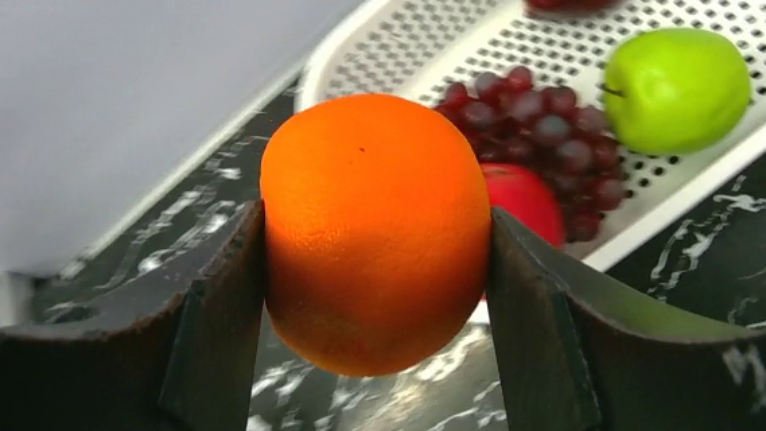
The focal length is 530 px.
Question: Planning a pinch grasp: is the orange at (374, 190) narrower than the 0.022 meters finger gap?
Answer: No

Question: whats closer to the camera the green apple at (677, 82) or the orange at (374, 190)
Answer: The orange

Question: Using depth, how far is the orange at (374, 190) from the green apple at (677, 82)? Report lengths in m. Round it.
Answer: Approx. 0.24 meters

